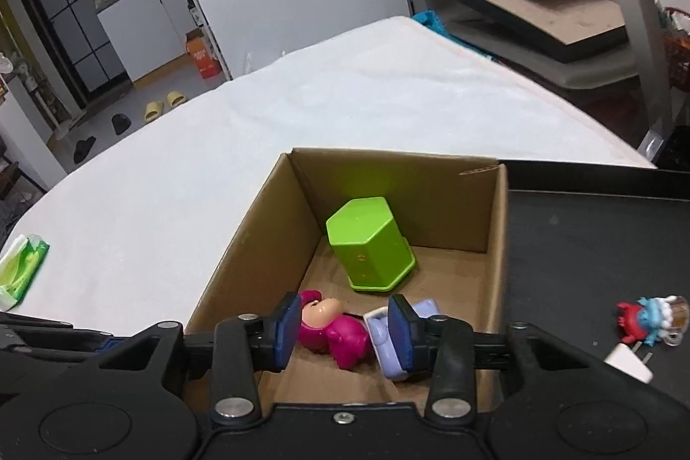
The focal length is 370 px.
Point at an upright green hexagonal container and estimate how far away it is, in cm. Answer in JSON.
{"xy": [368, 242], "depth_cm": 24.4}
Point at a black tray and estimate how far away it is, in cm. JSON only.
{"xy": [606, 242], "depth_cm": 25.4}
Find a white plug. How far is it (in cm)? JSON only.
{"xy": [628, 361], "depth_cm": 17.5}
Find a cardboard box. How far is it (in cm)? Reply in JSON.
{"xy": [254, 252], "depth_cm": 23.8}
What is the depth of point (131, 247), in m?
0.42
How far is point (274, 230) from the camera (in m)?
0.26
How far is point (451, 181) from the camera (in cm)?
23.9
